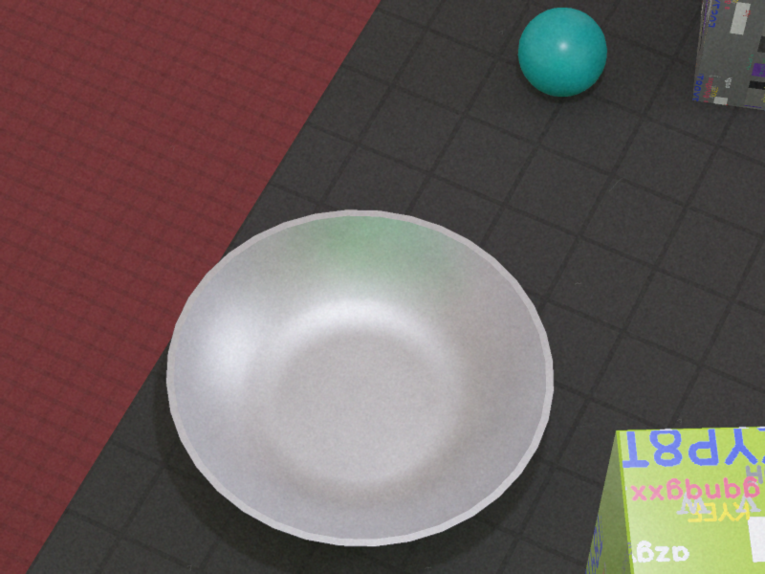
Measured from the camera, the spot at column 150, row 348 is 80.5 inches away.
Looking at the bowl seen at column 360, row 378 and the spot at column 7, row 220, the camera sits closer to the bowl seen at column 360, row 378.
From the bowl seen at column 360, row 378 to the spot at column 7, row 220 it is 42.0 inches.
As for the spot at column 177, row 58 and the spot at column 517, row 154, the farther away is the spot at column 177, row 58.
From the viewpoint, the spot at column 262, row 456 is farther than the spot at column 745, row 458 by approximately 13.2 inches.
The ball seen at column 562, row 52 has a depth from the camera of 44.9 inches.
